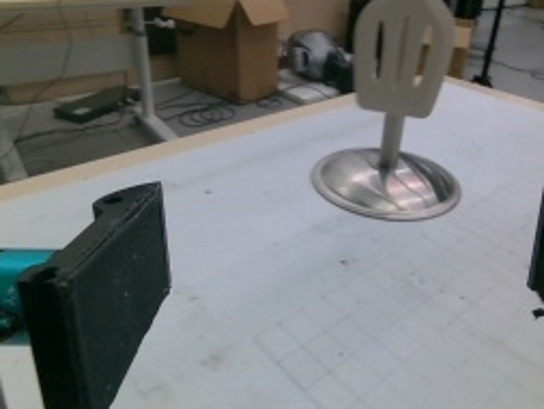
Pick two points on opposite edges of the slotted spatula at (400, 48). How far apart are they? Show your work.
Actual size ≈ 8.2 cm
Endpoints: (355, 48), (452, 48)
Apparent size = 452 - 355 = 97 px
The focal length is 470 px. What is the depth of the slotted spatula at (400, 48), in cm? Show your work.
Depth = focal length * actual size / apparent size = 470 * 8.2 / 97 = 39.7 cm
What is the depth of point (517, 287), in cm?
34.4
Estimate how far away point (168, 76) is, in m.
2.750
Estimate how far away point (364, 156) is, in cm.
50.8
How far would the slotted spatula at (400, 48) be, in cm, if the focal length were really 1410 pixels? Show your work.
Depth = focal length * actual size / apparent size = 1410 * 8.2 / 97 = 119.2 cm
